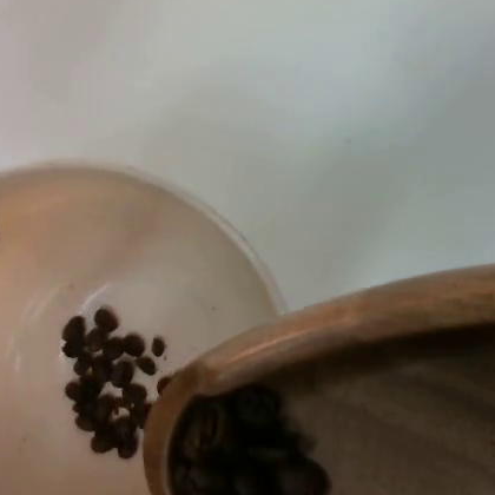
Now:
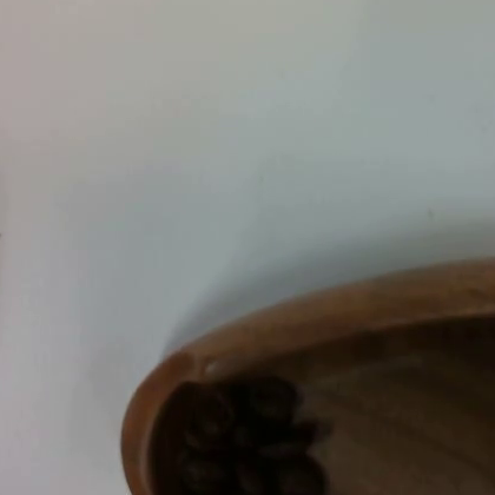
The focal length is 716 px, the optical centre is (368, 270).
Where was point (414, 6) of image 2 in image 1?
out of view
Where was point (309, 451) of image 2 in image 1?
moved
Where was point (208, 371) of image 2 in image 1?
moved
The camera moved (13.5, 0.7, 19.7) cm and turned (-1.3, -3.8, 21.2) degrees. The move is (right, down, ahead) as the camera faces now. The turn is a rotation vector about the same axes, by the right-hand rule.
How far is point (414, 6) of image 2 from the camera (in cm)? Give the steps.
Match in image 1: out of view, so can't triangulate
Depth ~ 14.2 cm
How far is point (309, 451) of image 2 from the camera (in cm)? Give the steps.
Match in image 1: it moved, so can't triangulate
Depth ~ 13.2 cm
